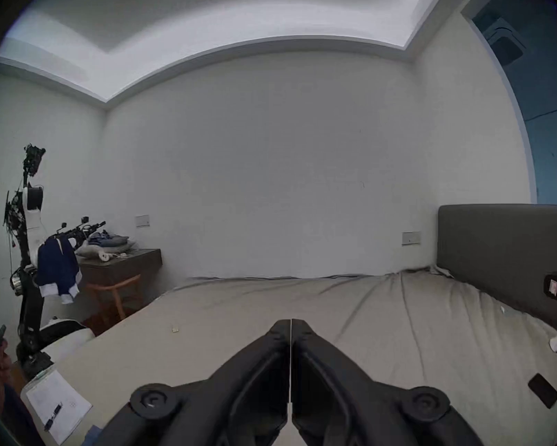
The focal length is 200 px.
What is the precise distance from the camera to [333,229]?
1.319m

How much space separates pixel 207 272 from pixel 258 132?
3.670 ft

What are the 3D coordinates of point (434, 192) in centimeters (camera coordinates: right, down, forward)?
(120.7, -26.2, 120.0)

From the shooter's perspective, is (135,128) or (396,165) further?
(135,128)

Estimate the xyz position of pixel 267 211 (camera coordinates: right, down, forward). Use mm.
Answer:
(-76, -82, 1365)

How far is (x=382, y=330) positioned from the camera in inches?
23.90

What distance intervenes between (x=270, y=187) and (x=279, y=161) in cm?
19.7

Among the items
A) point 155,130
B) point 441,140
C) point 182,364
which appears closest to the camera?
point 182,364

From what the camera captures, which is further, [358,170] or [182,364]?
[358,170]

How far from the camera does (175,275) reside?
4.875ft

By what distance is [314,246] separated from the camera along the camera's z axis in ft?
4.400

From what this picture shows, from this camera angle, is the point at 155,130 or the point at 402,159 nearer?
the point at 402,159

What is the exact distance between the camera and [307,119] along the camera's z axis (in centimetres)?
129.4

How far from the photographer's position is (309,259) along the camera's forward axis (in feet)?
4.429

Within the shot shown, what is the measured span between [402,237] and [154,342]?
1.619 meters

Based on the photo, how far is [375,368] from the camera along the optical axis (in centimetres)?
42.5

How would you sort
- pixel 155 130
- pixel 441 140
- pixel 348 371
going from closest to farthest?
1. pixel 348 371
2. pixel 441 140
3. pixel 155 130

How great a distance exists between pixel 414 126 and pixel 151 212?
2.272m

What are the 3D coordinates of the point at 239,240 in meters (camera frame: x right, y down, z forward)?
(-0.284, 0.123, 1.401)

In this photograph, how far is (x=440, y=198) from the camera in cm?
119.3

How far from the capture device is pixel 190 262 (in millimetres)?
1460

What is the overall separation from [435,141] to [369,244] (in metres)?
1.035

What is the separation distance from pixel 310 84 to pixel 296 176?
30.16 inches
